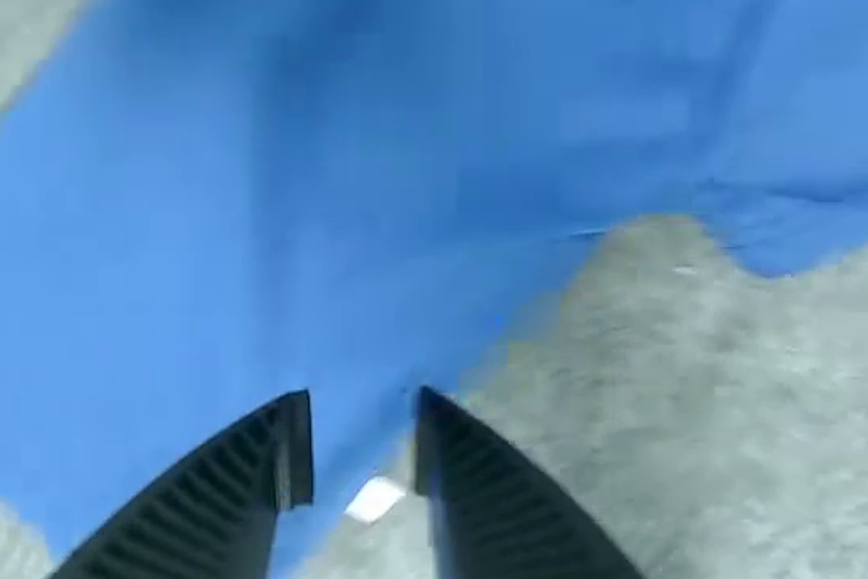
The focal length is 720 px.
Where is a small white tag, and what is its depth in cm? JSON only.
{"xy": [374, 501], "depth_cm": 23.2}
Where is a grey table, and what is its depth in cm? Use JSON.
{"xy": [708, 371], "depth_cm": 21.4}
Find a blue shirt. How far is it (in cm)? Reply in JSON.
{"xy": [324, 164], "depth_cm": 19.7}
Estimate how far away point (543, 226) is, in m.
0.201
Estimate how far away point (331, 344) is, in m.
0.215
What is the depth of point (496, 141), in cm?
19.4
